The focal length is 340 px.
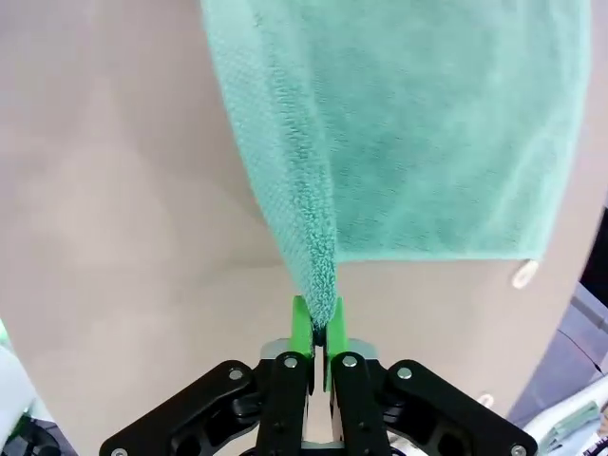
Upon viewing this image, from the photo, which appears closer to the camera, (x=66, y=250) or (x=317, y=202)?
(x=317, y=202)

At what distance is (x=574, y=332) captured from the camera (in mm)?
1786

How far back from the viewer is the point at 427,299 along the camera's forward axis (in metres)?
0.268

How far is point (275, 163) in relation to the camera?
12.6 centimetres

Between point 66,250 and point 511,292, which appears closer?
point 66,250

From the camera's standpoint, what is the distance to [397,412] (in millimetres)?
92

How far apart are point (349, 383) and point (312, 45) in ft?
0.566

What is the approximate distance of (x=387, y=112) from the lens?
19.9 centimetres

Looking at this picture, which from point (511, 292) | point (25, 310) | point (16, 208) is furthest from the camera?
point (511, 292)

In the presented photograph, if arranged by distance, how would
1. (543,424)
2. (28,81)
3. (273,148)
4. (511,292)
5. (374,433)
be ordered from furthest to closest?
(543,424) > (511,292) > (28,81) > (273,148) > (374,433)

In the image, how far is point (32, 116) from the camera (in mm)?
160

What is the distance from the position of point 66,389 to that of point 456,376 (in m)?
0.401

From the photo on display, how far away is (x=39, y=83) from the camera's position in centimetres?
15.3

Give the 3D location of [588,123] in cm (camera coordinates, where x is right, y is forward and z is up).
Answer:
(26.3, 22.7, 10.3)

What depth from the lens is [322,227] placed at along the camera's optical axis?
0.132 metres

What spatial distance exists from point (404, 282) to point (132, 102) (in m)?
0.227

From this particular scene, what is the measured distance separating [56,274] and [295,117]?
0.210 meters

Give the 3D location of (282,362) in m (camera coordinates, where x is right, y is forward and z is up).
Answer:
(-0.007, 0.102, -0.039)

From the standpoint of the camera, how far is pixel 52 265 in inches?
7.98

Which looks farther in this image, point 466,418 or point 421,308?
point 421,308

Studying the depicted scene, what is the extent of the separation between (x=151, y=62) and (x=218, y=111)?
5.1cm

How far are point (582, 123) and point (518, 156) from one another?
9.5 cm

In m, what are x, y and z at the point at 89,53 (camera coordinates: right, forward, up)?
(-0.128, 0.154, 0.108)
